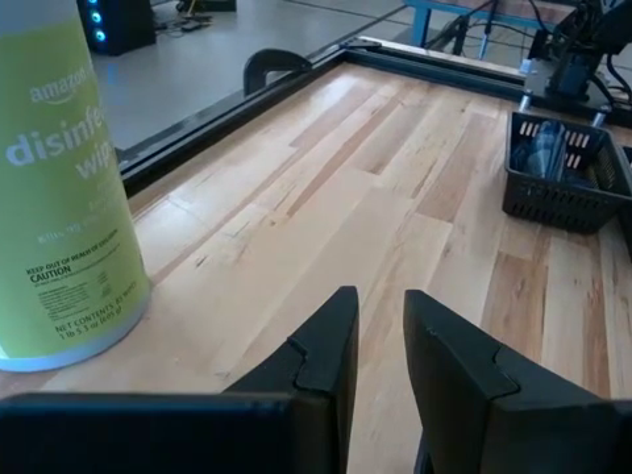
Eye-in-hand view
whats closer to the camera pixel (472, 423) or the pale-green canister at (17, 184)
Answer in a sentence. Checking pixel (472, 423) against the pale-green canister at (17, 184), the one with less depth is pixel (472, 423).
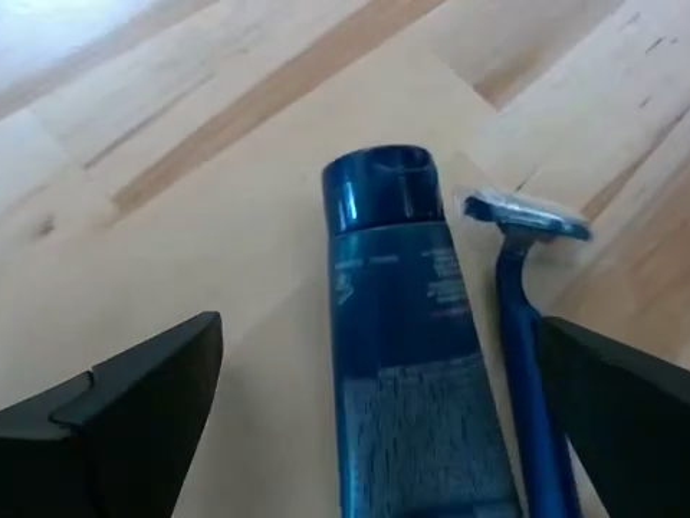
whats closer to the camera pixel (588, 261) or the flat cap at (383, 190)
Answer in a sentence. Checking pixel (588, 261) against the flat cap at (383, 190), the one with less depth is the flat cap at (383, 190).
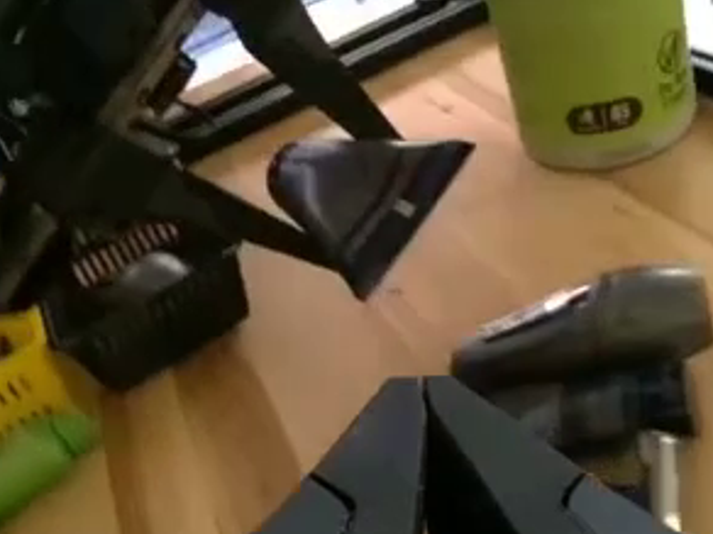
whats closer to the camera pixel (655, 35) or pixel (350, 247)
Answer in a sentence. Checking pixel (655, 35) against pixel (350, 247), the one with less depth is pixel (350, 247).
